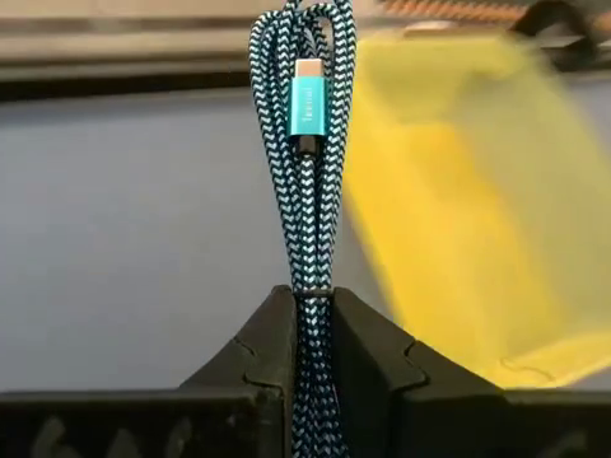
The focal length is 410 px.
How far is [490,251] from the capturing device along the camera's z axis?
27.3cm

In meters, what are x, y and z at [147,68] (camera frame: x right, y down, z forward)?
(-0.104, -0.105, 0.262)

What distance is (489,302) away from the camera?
0.253 metres

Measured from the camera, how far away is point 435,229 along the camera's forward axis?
27.1 cm

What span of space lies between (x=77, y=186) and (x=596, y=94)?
0.449m

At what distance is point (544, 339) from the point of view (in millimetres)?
251

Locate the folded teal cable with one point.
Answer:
(303, 191)

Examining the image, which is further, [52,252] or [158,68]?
[158,68]

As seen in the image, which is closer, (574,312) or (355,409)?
(355,409)

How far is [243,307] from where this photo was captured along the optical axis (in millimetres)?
217

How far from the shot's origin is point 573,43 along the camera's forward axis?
0.382 metres

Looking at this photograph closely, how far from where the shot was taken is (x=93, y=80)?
9.74 inches

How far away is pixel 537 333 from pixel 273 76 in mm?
225

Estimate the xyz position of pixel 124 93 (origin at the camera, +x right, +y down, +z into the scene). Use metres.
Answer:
(-0.117, -0.087, 0.257)

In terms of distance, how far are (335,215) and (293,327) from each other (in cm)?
3.7

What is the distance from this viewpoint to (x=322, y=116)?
111 mm

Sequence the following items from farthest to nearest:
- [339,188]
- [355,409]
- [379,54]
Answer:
[379,54] > [339,188] > [355,409]

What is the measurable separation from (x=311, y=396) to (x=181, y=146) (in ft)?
0.645
